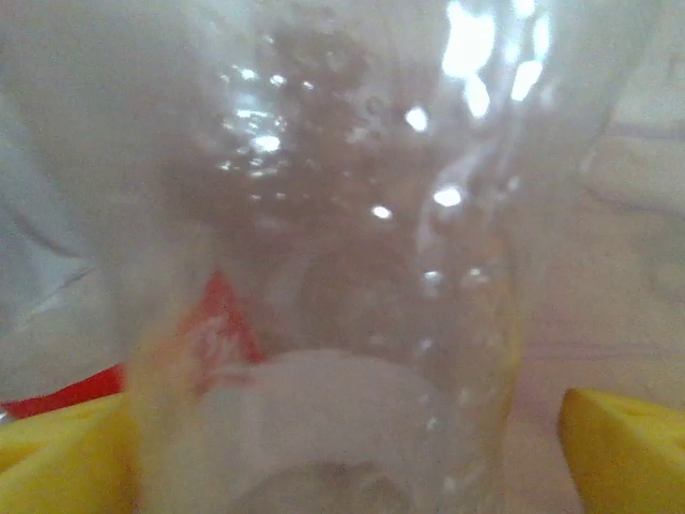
Q1. Depth estimate for point (569, 406), please. Report lengths in mm. Number only.
A1. 90

Q2. If I'm looking through this camera, how far away is point (595, 402) (mm)? Number only.
A2. 80

Q3. Range to point (79, 433) (mm)? Number only.
A3. 72

Q4. How far would I have to move to get from point (103, 473) to point (82, 473) in a straight line (mm)? Number only.
A4. 6

Q5. Tell me the distance between point (569, 406) and point (110, 419). Report lengths in mm. Number only.
A5. 94

